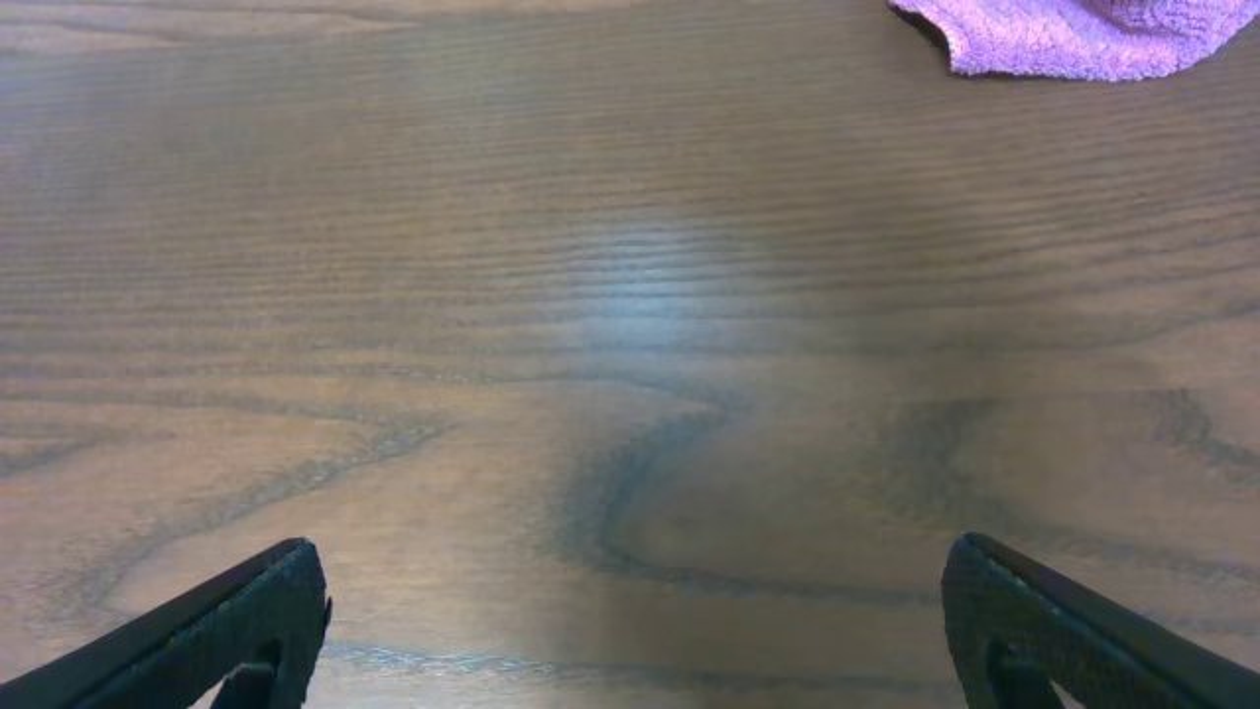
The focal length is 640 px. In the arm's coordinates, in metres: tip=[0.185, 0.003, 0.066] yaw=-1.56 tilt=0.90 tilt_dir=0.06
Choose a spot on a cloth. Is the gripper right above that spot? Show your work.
Cloth: at (1113, 40)
Spot straight below the gripper: (644, 624)
Error right in the picture ≈ 0.171 m
Error up in the picture ≈ 0.192 m
Picture right, in the arm's axes = (cos(yaw), sin(yaw)) = (cos(-1.56), sin(-1.56)) = (0.011, -1.000)
Picture up, in the arm's axes = (-sin(yaw), cos(yaw)) = (1.000, 0.011)
Move = error right * picture right + error up * picture up = 0.171 * (0.011, -1.000) + 0.192 * (1.000, 0.011) = (0.194, -0.169) m
New position = tip + move = (0.185, 0.003) + (0.194, -0.169) = (0.379, -0.166) m
Distance to move = sqrt(0.194^2 + (-0.169)^2) = 0.257 m
Lined up (within 0.02 m)? 0.257 >= 0.02, so no
